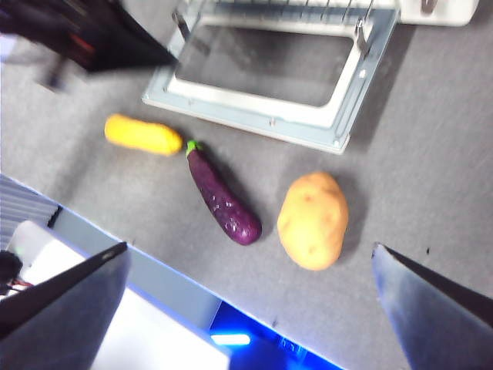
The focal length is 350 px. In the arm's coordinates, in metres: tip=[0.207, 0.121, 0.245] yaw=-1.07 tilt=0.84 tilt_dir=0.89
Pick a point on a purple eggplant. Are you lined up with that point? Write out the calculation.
Purple eggplant: pixel (236, 220)
Going straight down, the gripper lands at: (344, 297)
Offset right in the picture ~ -0.100 m
Offset up in the picture ~ 0.078 m
Picture right, in the arm's axes = (cos(yaw), sin(yaw)) = (cos(-1.07), sin(-1.07)) = (0.480, -0.877)
Picture up, in the arm's axes = (-sin(yaw), cos(yaw)) = (0.877, 0.480)
Move = offset right * picture right + offset up * picture up = -0.100 * (0.480, -0.877) + 0.078 * (0.877, 0.480) = (0.020, 0.125) m
Goal = tip + move = (0.207, 0.121) + (0.020, 0.125) = (0.227, 0.246) m
Length of the move = sqrt(0.020**2 + 0.125**2) = 0.127 m
Lined up (within 0.02 m)? 0.127 >= 0.02, so no
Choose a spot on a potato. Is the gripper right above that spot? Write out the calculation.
Potato: pixel (313, 216)
Going straight down, the gripper lands at: (344, 297)
Offset right in the picture ~ -0.012 m
Offset up in the picture ~ 0.066 m
Picture right, in the arm's axes = (cos(yaw), sin(yaw)) = (cos(-1.07), sin(-1.07)) = (0.480, -0.877)
Picture up, in the arm's axes = (-sin(yaw), cos(yaw)) = (0.877, 0.480)
Move = offset right * picture right + offset up * picture up = -0.012 * (0.480, -0.877) + 0.066 * (0.877, 0.480) = (0.052, 0.042) m
Goal = tip + move = (0.207, 0.121) + (0.052, 0.042) = (0.259, 0.163) m
Length of the move = sqrt(0.052**2 + 0.042**2) = 0.067 m
Lined up (within 0.02 m)? 0.067 >= 0.02, so no
